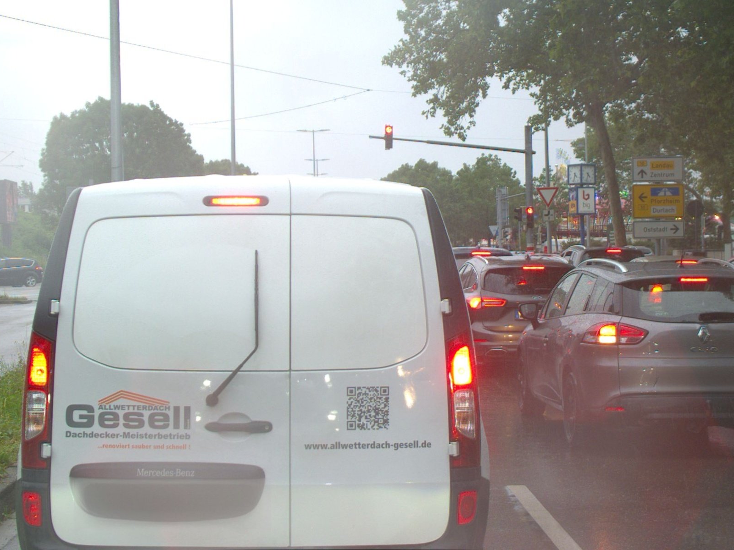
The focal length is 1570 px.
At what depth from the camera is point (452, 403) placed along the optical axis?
5534mm

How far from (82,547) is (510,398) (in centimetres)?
158

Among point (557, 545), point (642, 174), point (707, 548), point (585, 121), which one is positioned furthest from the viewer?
point (585, 121)

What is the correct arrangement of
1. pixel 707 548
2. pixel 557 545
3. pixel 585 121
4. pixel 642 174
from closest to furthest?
1. pixel 557 545
2. pixel 707 548
3. pixel 642 174
4. pixel 585 121

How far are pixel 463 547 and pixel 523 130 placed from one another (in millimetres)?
39231

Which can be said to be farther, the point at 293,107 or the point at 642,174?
the point at 642,174

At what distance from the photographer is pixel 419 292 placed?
555cm

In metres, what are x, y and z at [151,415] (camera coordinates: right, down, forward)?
(-0.76, 0.49, 5.50)

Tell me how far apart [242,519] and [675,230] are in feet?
129

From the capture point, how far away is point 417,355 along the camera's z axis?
5521 millimetres

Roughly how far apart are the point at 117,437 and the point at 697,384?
6721 mm

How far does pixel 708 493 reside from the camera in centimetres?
1128

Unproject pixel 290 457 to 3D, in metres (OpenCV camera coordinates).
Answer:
(-0.27, 0.63, 5.46)

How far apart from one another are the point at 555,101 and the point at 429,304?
48.8m

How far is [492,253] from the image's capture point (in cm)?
561

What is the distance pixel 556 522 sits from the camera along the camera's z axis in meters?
5.45

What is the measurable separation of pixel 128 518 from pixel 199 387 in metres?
0.52

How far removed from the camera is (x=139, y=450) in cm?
546

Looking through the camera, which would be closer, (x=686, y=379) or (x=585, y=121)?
(x=686, y=379)

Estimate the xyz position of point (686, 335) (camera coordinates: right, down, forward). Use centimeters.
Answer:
(230, 44, 1138)

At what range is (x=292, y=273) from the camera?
5.52 metres

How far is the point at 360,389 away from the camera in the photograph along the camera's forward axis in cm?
548
